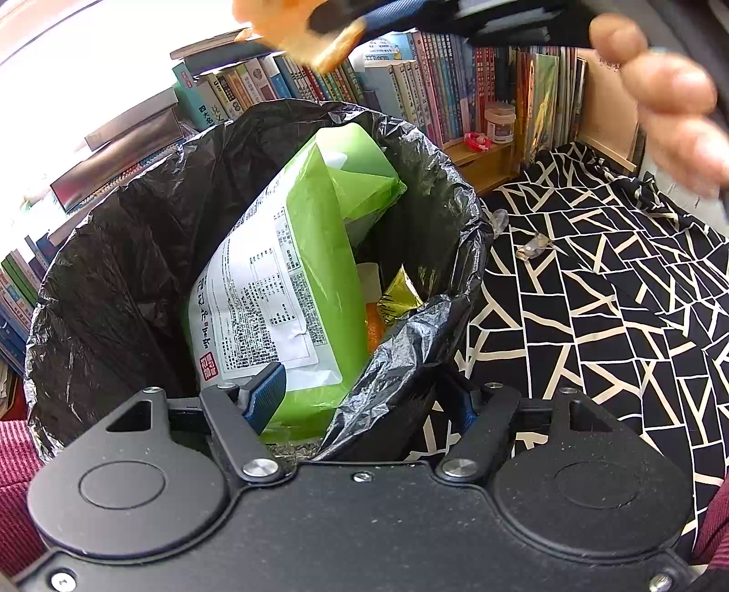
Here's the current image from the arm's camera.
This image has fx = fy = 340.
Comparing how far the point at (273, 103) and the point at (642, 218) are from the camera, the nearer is the point at (273, 103).
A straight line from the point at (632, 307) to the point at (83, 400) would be 586 mm long.
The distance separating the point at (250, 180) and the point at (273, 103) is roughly 71 mm.
